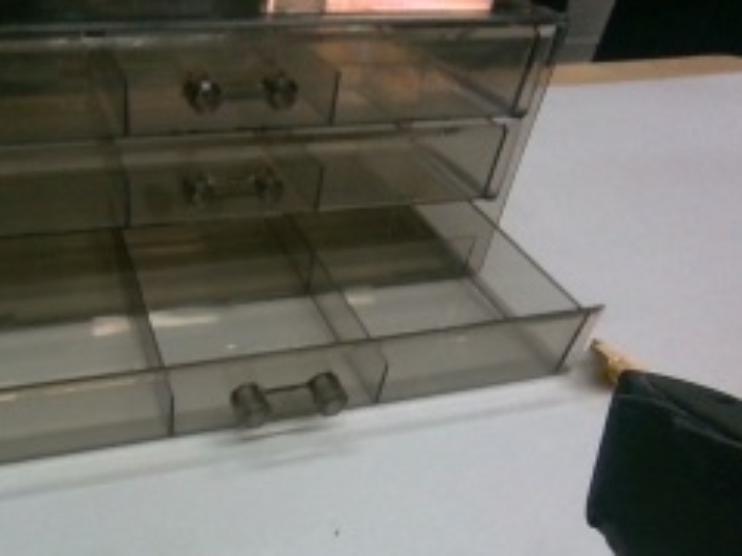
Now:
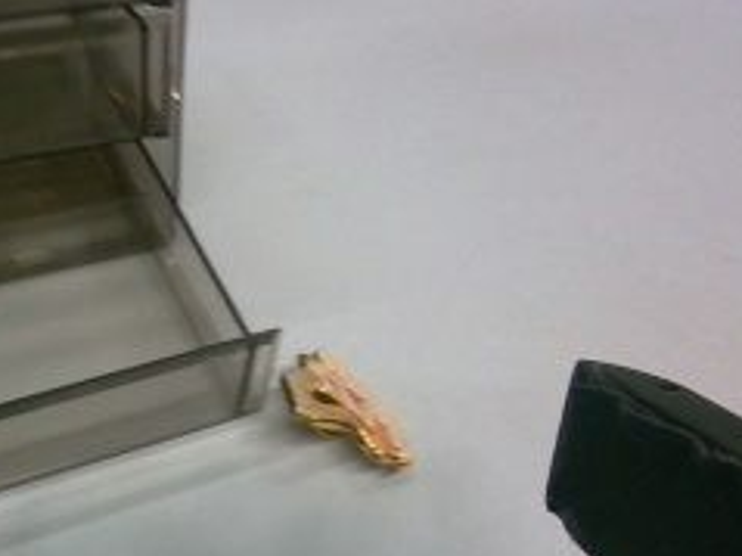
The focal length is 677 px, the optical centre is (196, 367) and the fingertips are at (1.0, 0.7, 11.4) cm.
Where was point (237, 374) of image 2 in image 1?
[569, 335]
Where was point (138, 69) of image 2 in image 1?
[492, 156]
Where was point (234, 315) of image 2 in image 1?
[566, 295]
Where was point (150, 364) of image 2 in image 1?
[509, 320]
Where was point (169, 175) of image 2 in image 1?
[495, 218]
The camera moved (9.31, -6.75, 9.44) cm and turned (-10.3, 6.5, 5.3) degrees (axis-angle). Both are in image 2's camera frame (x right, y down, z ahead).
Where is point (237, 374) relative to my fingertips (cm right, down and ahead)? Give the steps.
In image 1: (569, 335)
Lens distortion: small
Without the rotation = (569, 335) rotated by (10.3, -6.5, -5.3) degrees = (473, 185)
Disparity in x = 473 − 237 = 236 px
Pixels from centre = 473 − 196 = 277 px
Depth = (focal length × move right − pixels from centre × move ahead) ÷ disparity = (677 × 9.31 − 277 × 9.44) ÷ 236 = (6302.87 − 2614.88) ÷ 236 = 3687.99 ÷ 236 = 15.6 cm
Right of the camera = (x − centre x) × depth ÷ focal length = (237 − 196) × 15.6 ÷ 677 = 0.9 cm
Down from the camera = (y − centre y) × depth ÷ focal length = (374 − 367) × 15.6 ÷ 677 = 0.2 cm
Offset = (right, down, depth) − fingertips = (0.9, 0.2, 15.6) − (1.0, 0.7, 11.4) = (-0.1, -0.5, 4.2) cm
Between the fingers? no
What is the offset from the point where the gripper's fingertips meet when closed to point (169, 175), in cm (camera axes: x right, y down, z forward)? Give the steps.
In image 1: (495, 218)
Lens distortion: small
Without the rotation = (495, 218) rotated by (10.3, -6.5, -5.3) degrees = (401, 68)
Disparity in x = 401 − 169 = 232 px
Pixels from centre = 401 − 196 = 205 px
Depth = (focal length × move right − pixels from centre × move ahead) ÷ disparity = (677 × 9.31 − 205 × 9.44) ÷ 232 = (6302.87 − 1935.2) ÷ 232 = 4367.67 ÷ 232 = 18.8 cm
Right of the camera = (x − centre x) × depth ÷ focal length = (169 − 196) × 18.8 ÷ 677 = -0.7 cm
Down from the camera = (y − centre y) × depth ÷ focal length = (175 − 367) × 18.8 ÷ 677 = -5.3 cm
Offset = (right, down, depth) − fingertips = (-0.7, -5.3, 18.8) − (1.0, 0.7, 11.4) = (-1.7, -6.0, 7.4) cm
Between the fingers? no
